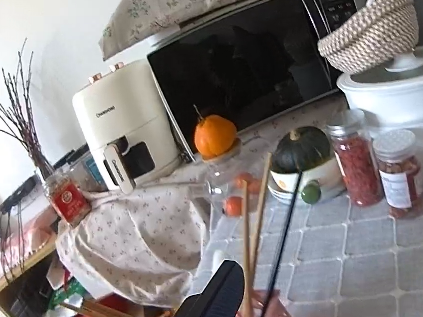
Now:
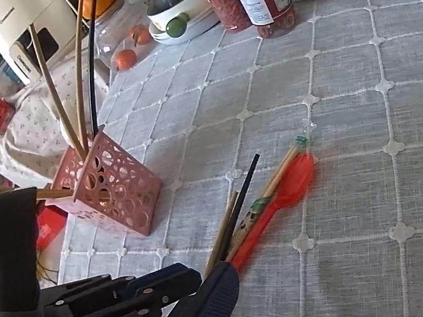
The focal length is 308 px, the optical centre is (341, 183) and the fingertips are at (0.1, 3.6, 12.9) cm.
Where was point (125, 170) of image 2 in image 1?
out of view
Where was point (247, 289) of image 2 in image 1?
out of view
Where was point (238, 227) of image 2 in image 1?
out of view
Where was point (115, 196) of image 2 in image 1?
out of view
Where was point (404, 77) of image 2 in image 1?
out of view
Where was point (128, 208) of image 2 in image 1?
out of view
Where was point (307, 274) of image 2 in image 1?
out of view
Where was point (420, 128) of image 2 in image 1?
out of view
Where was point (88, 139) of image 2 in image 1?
[259, 301]
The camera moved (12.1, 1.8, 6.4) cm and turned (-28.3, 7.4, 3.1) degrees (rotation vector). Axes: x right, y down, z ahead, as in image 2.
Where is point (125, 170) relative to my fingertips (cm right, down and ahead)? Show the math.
In image 1: out of view, so can't triangulate
Depth ≈ 24.2 cm
Right of the camera ≈ -20.6 cm
Down from the camera ≈ -1.3 cm
Offset = (right, down, depth) - fingertips = (-20.6, -1.3, 24.2) - (0.1, 3.6, 12.9) = (-20.7, -4.9, 11.3) cm
Between the fingers? no
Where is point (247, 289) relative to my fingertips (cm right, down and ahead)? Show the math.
In image 1: out of view, so can't triangulate
Depth ≈ 21.5 cm
Right of the camera ≈ -7.1 cm
Down from the camera ≈ 8.0 cm
Offset = (right, down, depth) - fingertips = (-7.1, 8.0, 21.5) - (0.1, 3.6, 12.9) = (-7.2, 4.4, 8.6) cm
Between the fingers? no
